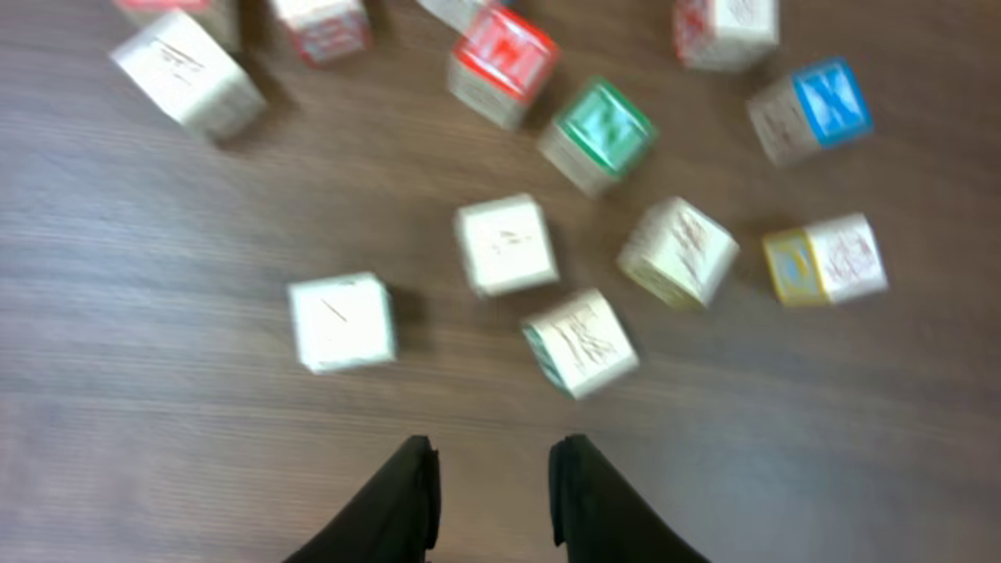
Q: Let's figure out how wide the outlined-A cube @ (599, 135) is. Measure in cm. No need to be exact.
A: 4
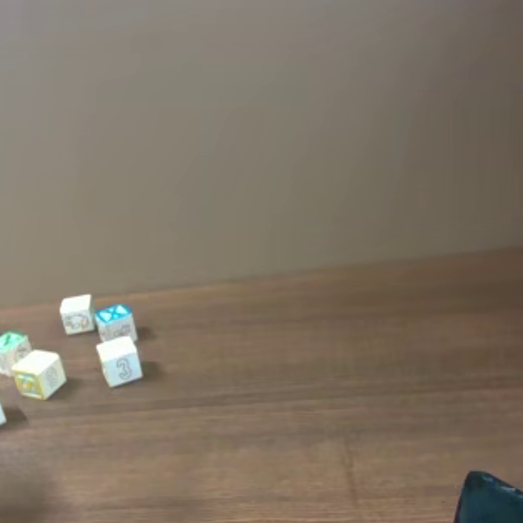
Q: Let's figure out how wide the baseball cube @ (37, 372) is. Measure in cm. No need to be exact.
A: 5
